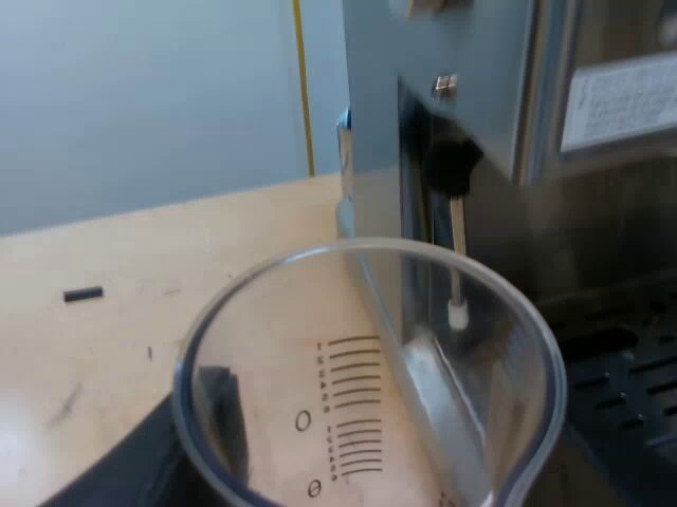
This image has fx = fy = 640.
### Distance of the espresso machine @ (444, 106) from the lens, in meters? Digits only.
0.260

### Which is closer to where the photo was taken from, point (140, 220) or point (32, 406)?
point (32, 406)

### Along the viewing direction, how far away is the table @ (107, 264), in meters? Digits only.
0.574

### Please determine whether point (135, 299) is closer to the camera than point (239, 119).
yes

